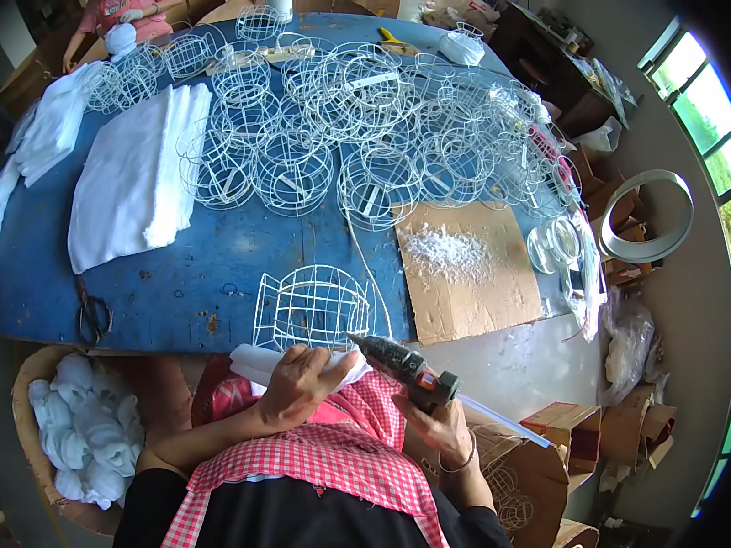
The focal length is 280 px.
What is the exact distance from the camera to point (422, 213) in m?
0.531

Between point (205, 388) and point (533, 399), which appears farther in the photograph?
point (533, 399)

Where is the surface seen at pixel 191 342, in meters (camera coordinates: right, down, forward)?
(-0.284, 0.114, 0.390)

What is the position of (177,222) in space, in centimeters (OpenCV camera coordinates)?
(-33.2, -9.4, 41.3)

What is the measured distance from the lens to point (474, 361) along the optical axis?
47.43 inches

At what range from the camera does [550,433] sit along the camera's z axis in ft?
2.762

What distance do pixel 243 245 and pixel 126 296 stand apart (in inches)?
9.98

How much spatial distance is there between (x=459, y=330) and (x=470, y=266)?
0.128 m

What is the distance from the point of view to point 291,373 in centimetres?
27.7

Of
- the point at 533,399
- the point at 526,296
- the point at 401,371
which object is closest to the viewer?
the point at 401,371

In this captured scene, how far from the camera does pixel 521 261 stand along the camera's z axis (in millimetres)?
552

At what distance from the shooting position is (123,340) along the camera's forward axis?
35.7 centimetres

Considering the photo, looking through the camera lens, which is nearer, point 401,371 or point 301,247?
point 401,371

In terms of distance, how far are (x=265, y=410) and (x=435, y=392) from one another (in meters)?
0.188

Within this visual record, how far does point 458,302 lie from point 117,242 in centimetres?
62.2

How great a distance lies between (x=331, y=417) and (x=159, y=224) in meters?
0.438

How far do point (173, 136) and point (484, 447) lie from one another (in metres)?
0.973

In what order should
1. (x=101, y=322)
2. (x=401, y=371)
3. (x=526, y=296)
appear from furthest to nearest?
(x=526, y=296) → (x=101, y=322) → (x=401, y=371)

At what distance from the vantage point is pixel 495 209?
1.898 feet

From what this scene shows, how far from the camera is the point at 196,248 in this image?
17.06 inches

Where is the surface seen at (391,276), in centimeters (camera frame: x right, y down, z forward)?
(4.6, 0.5, 48.8)

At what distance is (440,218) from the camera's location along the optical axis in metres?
0.534
